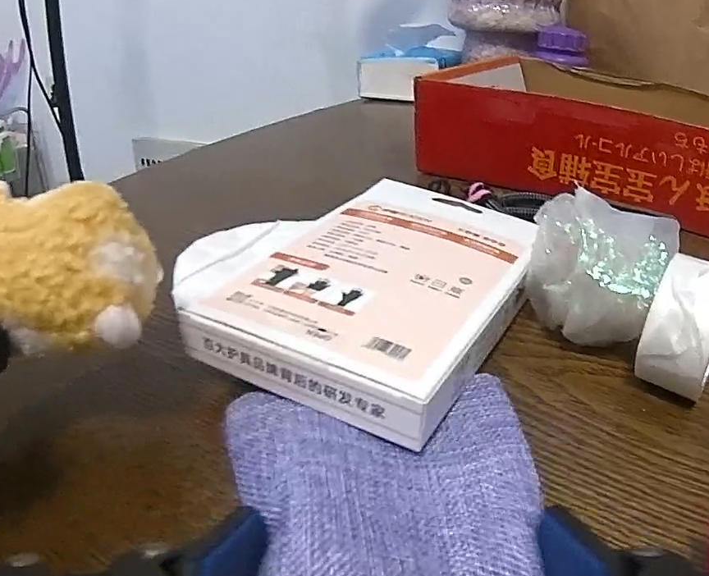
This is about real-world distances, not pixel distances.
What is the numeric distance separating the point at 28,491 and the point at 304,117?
1.755 feet

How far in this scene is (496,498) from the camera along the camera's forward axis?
0.165 metres

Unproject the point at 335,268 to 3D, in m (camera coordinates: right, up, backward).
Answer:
(-0.008, 0.008, -0.244)

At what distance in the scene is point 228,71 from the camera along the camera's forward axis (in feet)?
3.620

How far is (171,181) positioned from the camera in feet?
1.557

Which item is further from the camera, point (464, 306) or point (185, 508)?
point (464, 306)

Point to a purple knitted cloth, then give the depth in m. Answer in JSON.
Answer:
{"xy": [385, 510], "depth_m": 0.162}

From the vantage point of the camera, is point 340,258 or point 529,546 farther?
point 340,258

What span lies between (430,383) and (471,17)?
1.952 ft

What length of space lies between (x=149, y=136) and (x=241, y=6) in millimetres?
430

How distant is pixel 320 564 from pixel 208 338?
9.6cm

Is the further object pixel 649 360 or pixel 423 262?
pixel 423 262

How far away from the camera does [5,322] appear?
0.534 ft

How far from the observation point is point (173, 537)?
16.6 centimetres

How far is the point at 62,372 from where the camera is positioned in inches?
9.65

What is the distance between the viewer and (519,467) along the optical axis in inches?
6.91

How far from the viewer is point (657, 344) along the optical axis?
191 mm

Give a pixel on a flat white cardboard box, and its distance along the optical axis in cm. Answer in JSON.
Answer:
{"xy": [351, 313], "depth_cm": 21.5}

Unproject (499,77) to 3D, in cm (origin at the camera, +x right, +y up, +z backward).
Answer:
(13.2, 20.2, -54.2)
